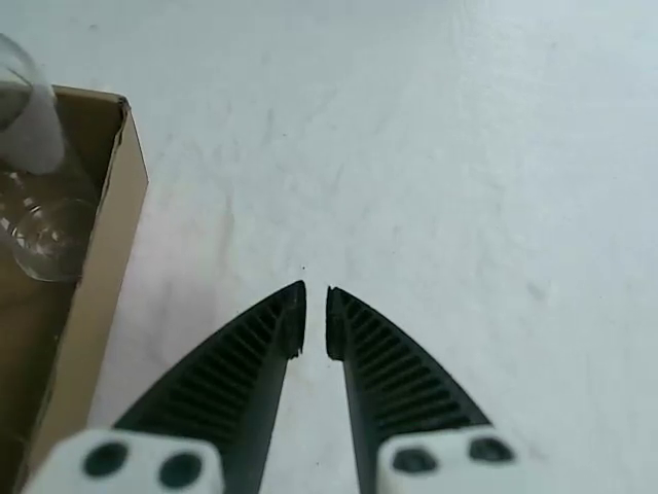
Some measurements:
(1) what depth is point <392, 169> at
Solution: 253 millimeters
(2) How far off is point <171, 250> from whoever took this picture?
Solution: 205 millimeters
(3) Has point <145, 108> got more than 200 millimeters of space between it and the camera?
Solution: yes
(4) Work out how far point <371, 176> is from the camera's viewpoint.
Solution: 248 millimeters
